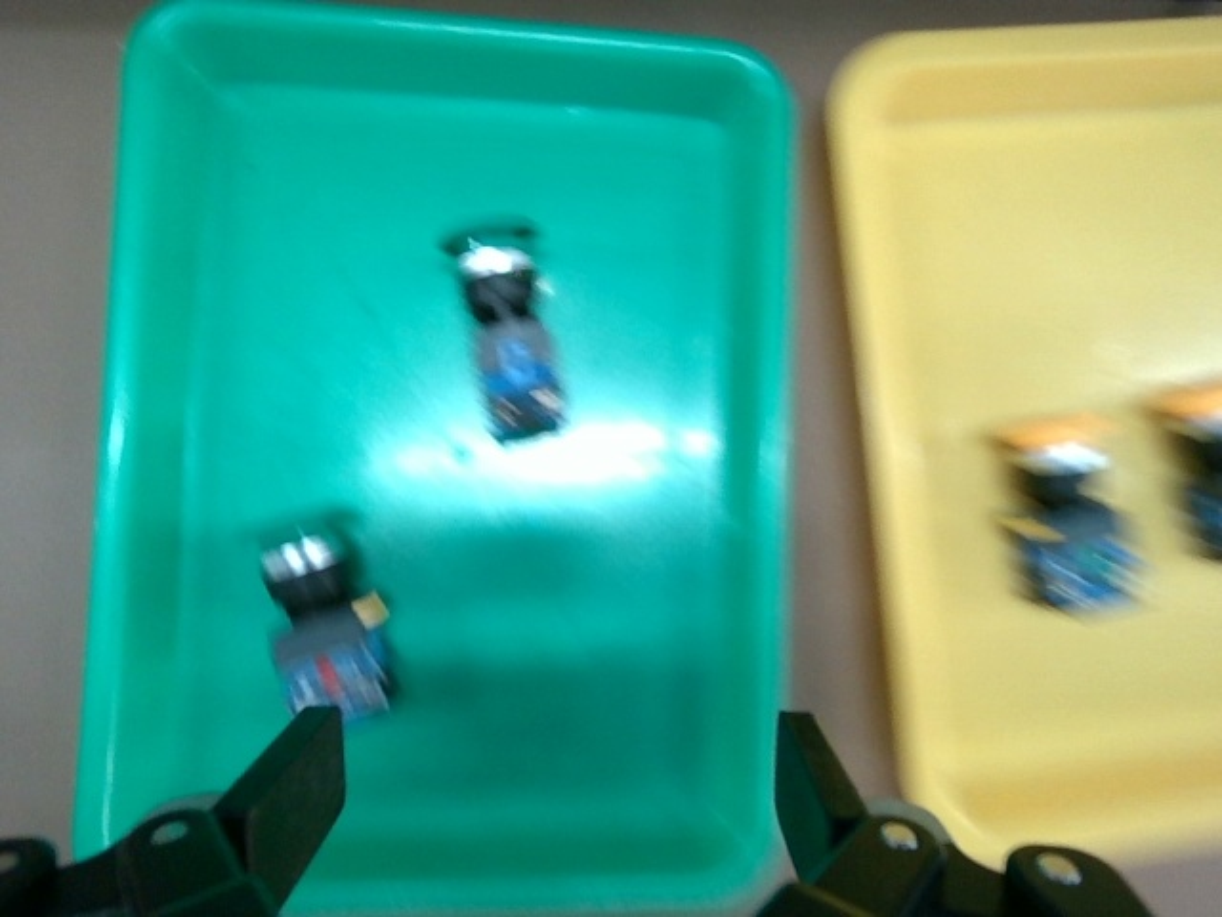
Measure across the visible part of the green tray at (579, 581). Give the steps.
Actual size ≈ 25.1 cm
Opposite edges: (101, 445), (785, 488)
Apparent size = sqrt((785 - 101)^2 + (488 - 445)^2) = 685 px
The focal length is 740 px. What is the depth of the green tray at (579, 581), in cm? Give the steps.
Depth = focal length * actual size / apparent size = 740 * 25.1 / 685 = 27.1 cm
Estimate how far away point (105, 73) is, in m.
0.290
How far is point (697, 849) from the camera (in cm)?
28.9
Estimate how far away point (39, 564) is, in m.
0.280
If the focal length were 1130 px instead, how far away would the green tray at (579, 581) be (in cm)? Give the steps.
Depth = focal length * actual size / apparent size = 1130 * 25.1 / 685 = 41.4 cm
